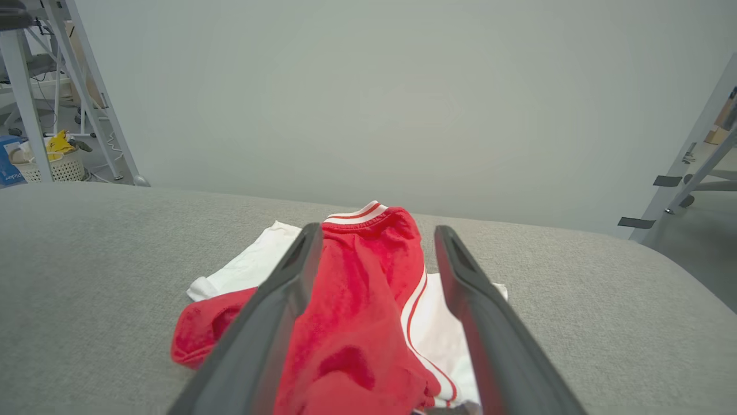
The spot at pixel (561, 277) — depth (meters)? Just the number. 0.286
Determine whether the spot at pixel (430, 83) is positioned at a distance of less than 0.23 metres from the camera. no
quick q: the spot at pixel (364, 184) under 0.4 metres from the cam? no
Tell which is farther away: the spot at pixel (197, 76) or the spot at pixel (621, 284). spot at pixel (197, 76)
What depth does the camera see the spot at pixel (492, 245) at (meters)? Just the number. 0.334
